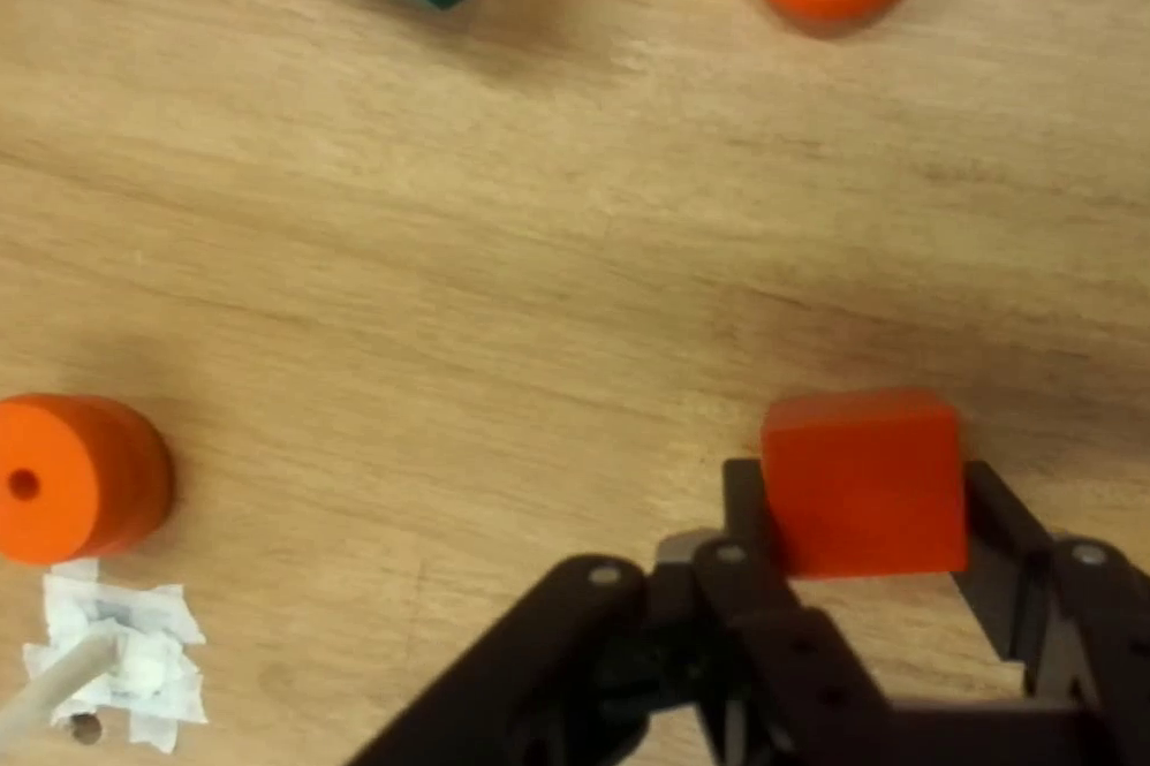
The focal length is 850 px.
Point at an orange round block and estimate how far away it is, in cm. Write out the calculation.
Position in the image: (63, 456)
Endpoints: (65, 396), (65, 560)
Size in the image = 560 - 396 = 164 px
True size ~ 3.5 cm
Distance = focal length * true size / size in the image = 850 * 3.5 / 164 = 18.1 cm
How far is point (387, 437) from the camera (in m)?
0.188
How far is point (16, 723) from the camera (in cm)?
17.9
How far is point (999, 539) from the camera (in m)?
0.139
